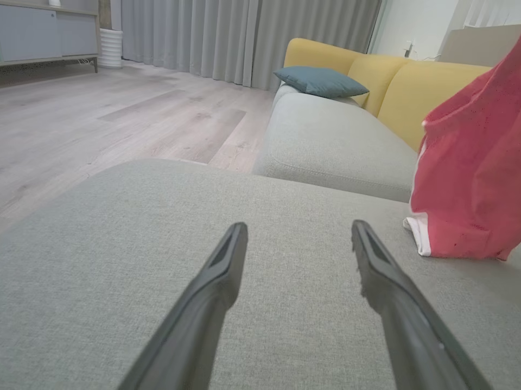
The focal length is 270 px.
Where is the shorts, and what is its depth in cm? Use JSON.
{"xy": [499, 162], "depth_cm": 29.0}
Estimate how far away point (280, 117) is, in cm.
97.7
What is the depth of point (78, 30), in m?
2.08
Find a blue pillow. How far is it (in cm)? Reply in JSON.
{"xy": [319, 81], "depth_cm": 161.3}
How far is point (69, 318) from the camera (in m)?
0.19
